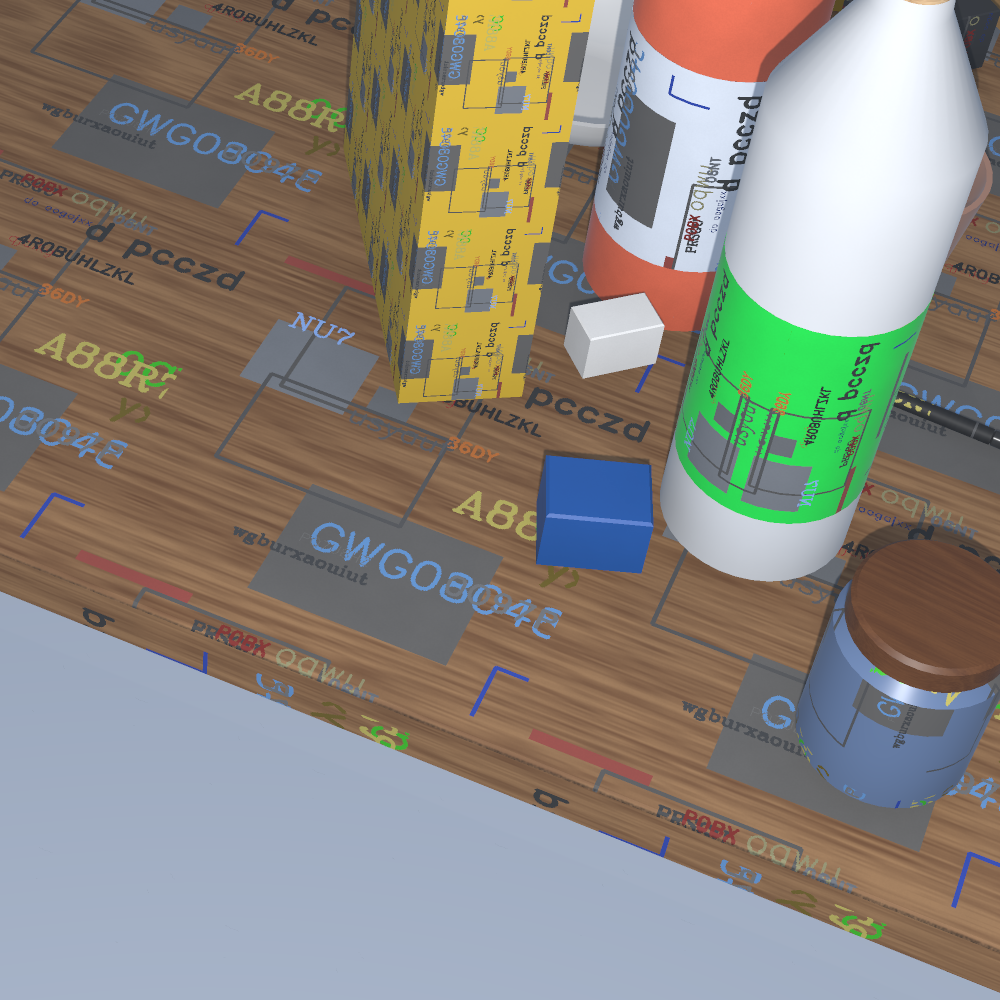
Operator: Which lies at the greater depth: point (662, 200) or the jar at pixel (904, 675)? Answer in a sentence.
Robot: Between point (662, 200) and the jar at pixel (904, 675), the more distant from the lens is point (662, 200).
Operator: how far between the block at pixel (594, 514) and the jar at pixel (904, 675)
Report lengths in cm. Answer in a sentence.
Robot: The jar at pixel (904, 675) lies at a distance from the block at pixel (594, 514) of about 16.9 centimetres.
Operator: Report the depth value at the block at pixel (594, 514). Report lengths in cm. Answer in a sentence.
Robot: The distance between the lens and the block at pixel (594, 514) is 99.9 centimetres.
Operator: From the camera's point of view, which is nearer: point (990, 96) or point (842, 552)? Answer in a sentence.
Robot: Comparing point (990, 96) and point (842, 552), the smaller distance from the camera belongs to point (842, 552).
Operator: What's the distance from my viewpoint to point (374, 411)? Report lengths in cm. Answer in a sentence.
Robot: The distance between the lens and point (374, 411) is 107.1 centimetres.
